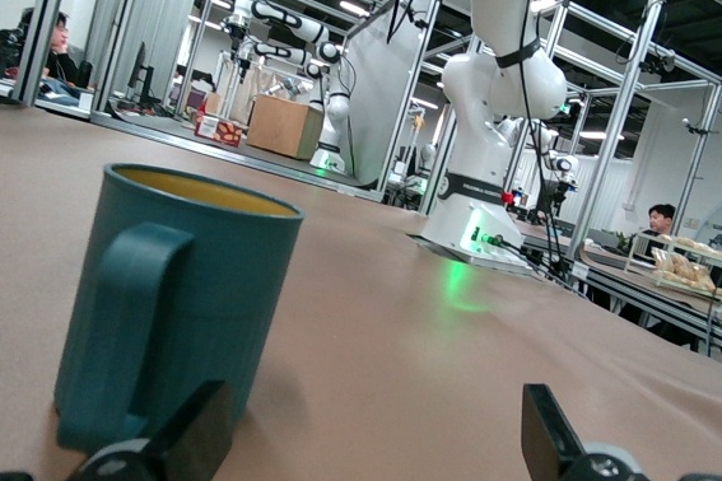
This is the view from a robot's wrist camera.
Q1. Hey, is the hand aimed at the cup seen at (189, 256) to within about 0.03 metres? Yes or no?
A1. no

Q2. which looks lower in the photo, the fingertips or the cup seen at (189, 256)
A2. In the photo, the fingertips appear lower than the cup seen at (189, 256).

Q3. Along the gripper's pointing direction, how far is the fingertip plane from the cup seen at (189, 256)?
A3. The cup seen at (189, 256) is 2.2 centimetres ahead.

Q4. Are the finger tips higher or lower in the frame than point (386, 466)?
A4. The finger tips are higher in the frame.

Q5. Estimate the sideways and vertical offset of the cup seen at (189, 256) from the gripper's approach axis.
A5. The gripper should go 7.2 centimetres to the left and 4.2 centimetres up.

